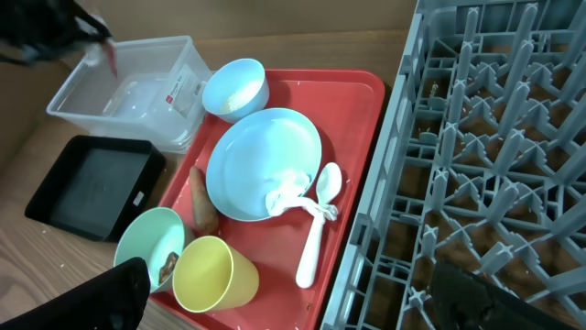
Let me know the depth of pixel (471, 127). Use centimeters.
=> 35.8cm
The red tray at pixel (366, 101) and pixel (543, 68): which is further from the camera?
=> The red tray at pixel (366, 101)
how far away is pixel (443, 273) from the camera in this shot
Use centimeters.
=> 8.9cm
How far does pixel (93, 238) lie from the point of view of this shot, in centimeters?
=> 48.0cm
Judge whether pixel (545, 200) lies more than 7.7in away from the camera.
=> Yes
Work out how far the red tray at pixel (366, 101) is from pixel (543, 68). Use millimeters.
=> 205mm
